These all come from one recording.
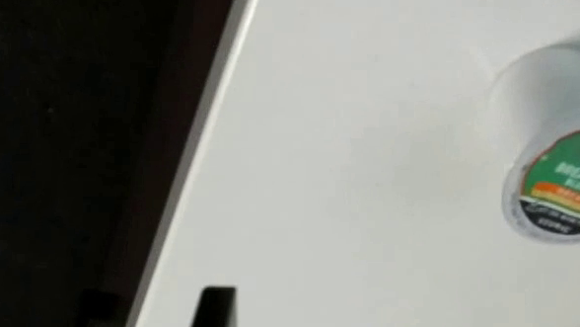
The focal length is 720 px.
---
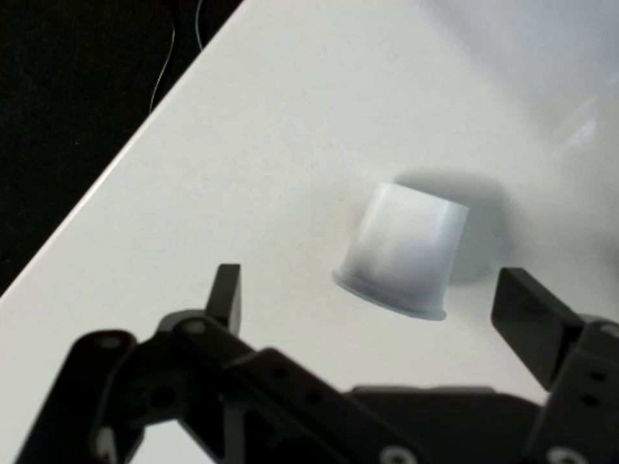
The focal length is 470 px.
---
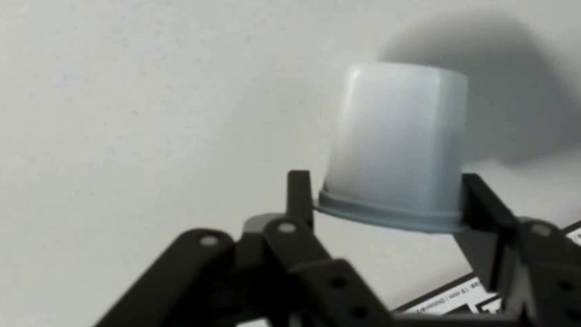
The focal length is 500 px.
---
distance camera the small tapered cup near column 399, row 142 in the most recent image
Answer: about 5.8 inches
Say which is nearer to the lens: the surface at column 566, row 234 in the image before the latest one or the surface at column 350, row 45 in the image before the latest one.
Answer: the surface at column 350, row 45 in the image before the latest one
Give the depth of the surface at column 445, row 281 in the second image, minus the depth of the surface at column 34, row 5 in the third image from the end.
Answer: -38.4 inches
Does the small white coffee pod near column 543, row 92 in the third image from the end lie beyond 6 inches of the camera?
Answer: yes
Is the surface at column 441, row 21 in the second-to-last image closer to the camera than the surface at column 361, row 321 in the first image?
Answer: yes
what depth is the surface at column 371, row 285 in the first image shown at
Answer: about 12.1 inches
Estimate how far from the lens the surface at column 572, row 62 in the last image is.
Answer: about 7.2 inches
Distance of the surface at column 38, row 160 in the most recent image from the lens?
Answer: about 7.7 inches
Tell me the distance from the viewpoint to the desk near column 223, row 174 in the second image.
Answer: about 8.2 inches
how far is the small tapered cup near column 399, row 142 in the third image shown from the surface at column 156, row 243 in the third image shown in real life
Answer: about 4.8 inches
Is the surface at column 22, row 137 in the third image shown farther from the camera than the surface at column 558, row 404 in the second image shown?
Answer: yes
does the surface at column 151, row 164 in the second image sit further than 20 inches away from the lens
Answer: no
